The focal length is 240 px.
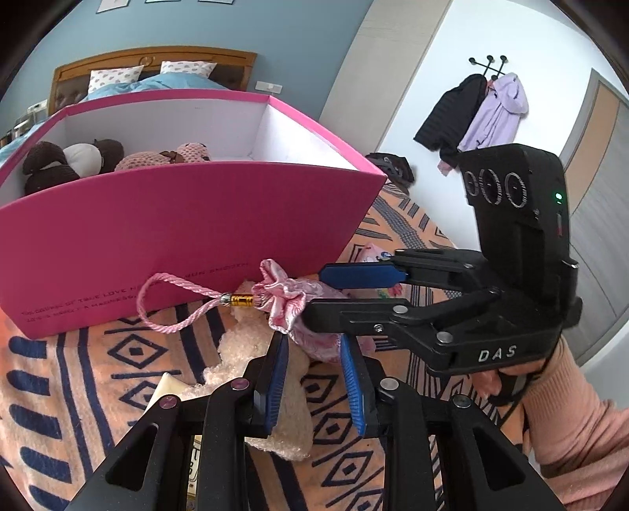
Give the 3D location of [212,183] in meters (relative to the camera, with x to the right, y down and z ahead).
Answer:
(-0.048, -0.043, 0.099)

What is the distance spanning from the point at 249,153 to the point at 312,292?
0.295 metres

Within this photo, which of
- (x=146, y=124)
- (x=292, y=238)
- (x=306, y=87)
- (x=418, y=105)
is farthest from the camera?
(x=306, y=87)

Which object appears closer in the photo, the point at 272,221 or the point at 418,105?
the point at 272,221

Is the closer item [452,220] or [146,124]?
[146,124]

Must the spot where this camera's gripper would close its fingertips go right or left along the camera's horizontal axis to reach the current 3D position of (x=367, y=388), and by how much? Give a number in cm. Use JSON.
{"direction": "right", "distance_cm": 1.8}

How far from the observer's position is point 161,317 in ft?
0.463

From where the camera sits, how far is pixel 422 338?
0.303 feet

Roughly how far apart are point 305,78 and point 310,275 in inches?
91.23

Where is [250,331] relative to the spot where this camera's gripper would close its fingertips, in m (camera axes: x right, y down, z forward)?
(-0.040, -0.002, 0.011)

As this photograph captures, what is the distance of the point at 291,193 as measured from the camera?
0.131 meters

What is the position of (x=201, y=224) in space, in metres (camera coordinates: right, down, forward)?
(-0.059, -0.027, 0.114)

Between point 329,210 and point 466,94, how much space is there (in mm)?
1577

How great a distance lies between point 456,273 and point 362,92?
2.152 m

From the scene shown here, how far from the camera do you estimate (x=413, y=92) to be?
4.186 ft

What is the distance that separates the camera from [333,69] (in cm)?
167.3

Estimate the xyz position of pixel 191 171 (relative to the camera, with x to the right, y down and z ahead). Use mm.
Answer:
(-54, -46, 88)

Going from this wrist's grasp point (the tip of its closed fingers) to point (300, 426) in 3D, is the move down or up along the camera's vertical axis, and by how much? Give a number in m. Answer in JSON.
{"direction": "down", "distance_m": 0.043}

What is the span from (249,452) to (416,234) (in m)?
0.364

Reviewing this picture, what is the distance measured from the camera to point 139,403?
0.100 m

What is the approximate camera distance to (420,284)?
0.555ft

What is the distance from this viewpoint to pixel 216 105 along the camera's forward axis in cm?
23.5

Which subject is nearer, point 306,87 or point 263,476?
point 263,476

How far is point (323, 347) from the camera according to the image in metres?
0.138

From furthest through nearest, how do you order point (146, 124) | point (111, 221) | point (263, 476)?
point (146, 124)
point (263, 476)
point (111, 221)

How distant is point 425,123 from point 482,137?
1.543 feet

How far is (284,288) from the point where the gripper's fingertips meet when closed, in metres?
0.036
